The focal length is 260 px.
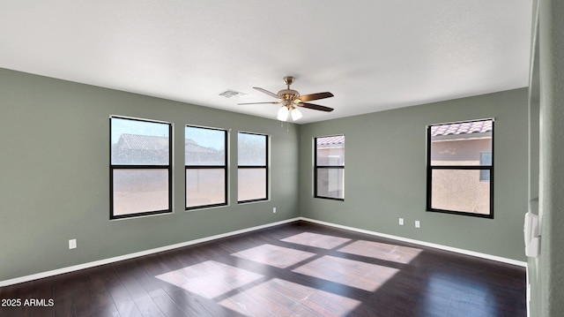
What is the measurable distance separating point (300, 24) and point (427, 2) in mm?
913

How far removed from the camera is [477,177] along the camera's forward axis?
161 inches

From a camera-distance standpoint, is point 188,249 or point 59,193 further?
point 188,249

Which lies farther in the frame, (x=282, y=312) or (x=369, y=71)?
(x=369, y=71)

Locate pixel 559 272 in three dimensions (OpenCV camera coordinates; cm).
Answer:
(56, 23, 52)

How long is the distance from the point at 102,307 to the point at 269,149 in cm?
410

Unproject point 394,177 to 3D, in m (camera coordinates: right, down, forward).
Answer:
(2.18, 0.38, 4.97)

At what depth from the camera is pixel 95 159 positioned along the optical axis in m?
3.63

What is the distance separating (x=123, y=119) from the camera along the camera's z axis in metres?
3.97

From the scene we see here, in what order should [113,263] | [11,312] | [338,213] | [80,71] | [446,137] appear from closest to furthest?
[11,312]
[80,71]
[113,263]
[446,137]
[338,213]

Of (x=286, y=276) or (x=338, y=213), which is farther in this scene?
(x=338, y=213)

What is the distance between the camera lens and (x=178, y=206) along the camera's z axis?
4434mm

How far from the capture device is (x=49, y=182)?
3.29m

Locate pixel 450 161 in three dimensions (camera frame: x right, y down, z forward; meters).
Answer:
(2.86, 0.04, 4.36)

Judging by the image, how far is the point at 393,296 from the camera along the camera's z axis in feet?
9.36

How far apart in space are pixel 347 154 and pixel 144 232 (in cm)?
419

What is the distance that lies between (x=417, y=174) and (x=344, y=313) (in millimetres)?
3080

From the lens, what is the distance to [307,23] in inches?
81.4

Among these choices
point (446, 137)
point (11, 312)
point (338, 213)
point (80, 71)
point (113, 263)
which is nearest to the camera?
point (11, 312)

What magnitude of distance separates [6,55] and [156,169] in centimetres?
218

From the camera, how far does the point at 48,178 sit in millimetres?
3273

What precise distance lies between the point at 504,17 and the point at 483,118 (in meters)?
2.49

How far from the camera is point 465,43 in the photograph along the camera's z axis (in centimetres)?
236
